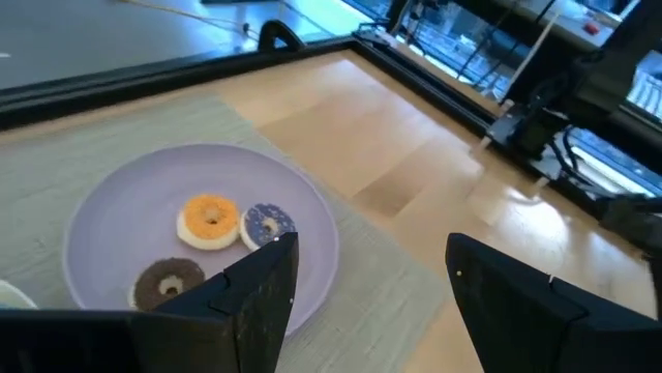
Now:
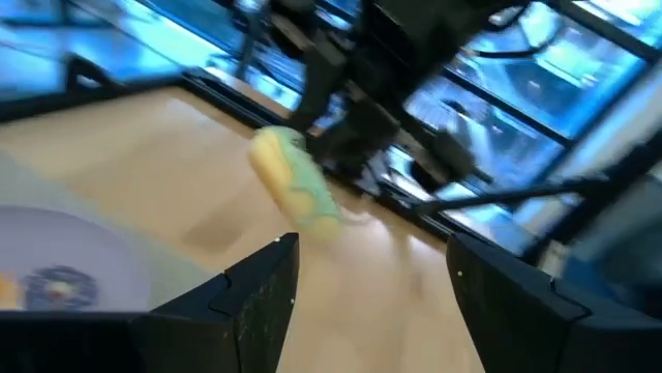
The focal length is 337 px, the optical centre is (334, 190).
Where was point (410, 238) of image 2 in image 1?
[592, 236]
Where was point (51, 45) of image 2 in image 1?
[231, 18]
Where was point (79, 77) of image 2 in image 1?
[273, 39]
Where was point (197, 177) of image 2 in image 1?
[368, 139]
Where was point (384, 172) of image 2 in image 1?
[565, 156]
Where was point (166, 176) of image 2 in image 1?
[342, 135]
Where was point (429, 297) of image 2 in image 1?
hidden
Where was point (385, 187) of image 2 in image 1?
[565, 172]
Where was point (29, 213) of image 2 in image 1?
[246, 156]
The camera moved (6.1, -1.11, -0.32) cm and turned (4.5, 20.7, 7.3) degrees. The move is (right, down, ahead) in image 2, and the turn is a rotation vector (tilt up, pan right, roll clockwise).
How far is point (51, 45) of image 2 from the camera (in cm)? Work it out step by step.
Same point in image 1: (231, 18)
Lens distortion: small
With the camera's turn undone = (231, 18) rotated by (-4.5, -20.7, -7.3) degrees = (56, 43)
Disparity in x = 56 − 51 = 5 px, too small to triangulate
Depth by eye ≈ 220.7 cm
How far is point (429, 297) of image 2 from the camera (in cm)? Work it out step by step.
Same point in image 1: hidden, so can't triangulate
Depth by eye ≈ 48.8 cm
